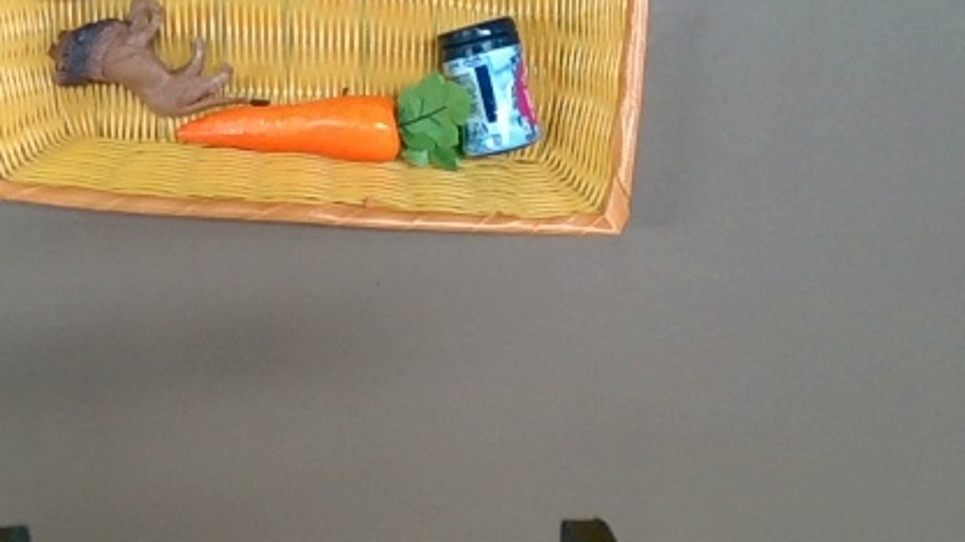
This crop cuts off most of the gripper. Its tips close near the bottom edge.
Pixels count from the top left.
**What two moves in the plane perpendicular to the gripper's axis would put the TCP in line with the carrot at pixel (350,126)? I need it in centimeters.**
1 centimeter right; 7 centimeters up.

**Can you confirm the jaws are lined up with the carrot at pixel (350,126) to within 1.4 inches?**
No.

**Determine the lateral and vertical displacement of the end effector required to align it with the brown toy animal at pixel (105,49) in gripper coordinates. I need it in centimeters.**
14 centimeters left; 11 centimeters up.

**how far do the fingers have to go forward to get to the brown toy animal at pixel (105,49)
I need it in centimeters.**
40 centimeters.

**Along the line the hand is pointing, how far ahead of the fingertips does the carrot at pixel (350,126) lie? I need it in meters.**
0.40 meters.

